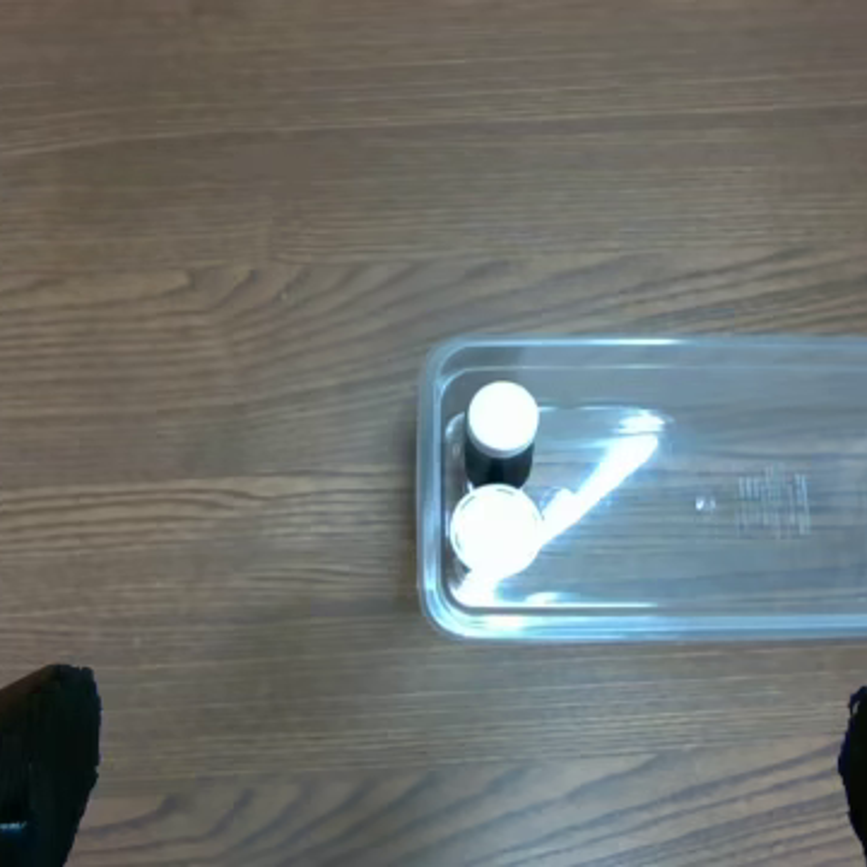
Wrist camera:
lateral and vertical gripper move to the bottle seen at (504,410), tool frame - right by 0.6 inches, down by 2.4 inches
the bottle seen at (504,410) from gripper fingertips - 9.2 inches
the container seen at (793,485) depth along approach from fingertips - 12.5 inches
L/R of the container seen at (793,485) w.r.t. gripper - right
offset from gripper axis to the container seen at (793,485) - right by 7.3 inches, down by 5.9 inches
